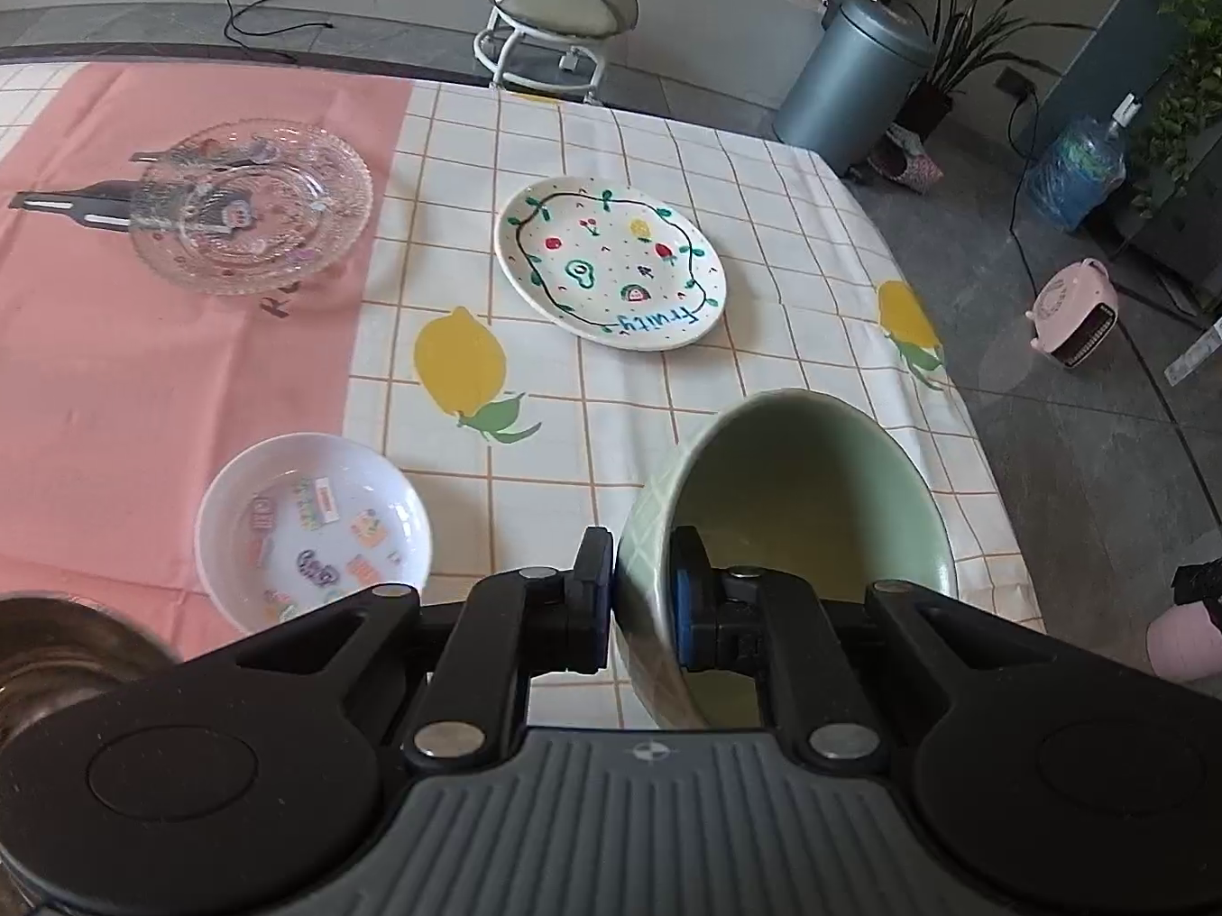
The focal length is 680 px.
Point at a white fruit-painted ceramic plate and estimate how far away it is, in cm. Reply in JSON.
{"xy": [612, 265], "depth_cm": 42.5}
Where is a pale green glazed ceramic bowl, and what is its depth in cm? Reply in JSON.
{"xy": [813, 504], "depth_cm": 19.2}
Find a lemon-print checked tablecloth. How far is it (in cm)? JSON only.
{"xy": [737, 369], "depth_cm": 41.6}
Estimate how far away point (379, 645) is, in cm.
7.7
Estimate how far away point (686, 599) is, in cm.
10.9
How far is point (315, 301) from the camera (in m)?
0.330
